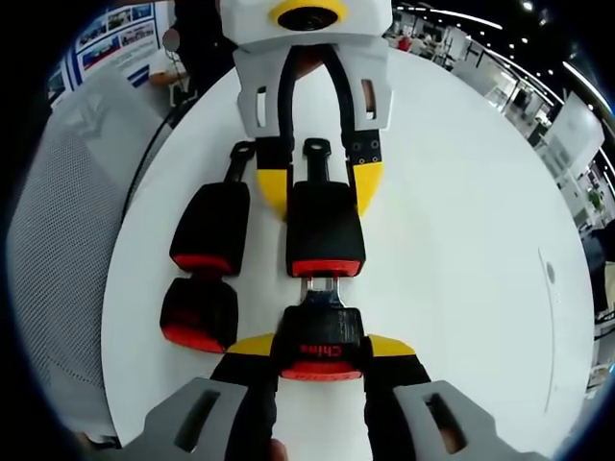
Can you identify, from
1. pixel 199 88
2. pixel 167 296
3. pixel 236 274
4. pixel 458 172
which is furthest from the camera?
pixel 199 88

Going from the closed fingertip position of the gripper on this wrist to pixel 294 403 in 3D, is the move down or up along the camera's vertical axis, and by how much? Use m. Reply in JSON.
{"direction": "down", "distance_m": 0.055}

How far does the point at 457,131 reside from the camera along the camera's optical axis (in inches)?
11.53

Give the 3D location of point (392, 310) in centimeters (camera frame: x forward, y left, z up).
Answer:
(14.3, -6.1, -5.6)

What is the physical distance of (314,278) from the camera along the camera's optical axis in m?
0.144

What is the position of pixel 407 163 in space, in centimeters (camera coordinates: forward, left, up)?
(21.9, -11.5, 9.1)

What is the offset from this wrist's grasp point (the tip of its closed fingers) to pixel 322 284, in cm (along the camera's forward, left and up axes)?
(1.7, -0.2, 2.8)

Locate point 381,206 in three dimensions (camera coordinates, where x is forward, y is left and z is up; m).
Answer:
(0.186, -0.065, 0.029)

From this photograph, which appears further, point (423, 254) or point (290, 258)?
point (423, 254)

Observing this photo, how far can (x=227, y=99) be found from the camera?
0.936 feet

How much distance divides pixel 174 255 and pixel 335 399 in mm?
153

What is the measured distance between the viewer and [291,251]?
13.1cm

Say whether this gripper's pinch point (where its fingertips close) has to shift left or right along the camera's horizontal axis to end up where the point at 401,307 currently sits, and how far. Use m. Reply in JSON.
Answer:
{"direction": "right", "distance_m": 0.064}

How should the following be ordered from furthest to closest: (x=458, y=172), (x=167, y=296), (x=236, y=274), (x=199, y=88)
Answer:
1. (x=199, y=88)
2. (x=458, y=172)
3. (x=236, y=274)
4. (x=167, y=296)

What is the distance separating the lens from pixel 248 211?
160 mm

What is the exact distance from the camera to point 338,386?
4.55 inches

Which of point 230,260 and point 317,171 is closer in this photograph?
point 230,260

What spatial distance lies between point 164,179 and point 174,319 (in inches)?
7.07

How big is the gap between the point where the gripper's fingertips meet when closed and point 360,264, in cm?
5.2

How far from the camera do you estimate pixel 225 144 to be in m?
0.220

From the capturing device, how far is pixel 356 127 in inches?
4.79

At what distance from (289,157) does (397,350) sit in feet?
0.442

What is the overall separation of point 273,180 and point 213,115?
0.234 m

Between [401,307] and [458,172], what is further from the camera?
[458,172]

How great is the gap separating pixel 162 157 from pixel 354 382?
1.108 ft

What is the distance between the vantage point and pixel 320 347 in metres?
0.102

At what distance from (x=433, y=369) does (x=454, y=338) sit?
0.033 m
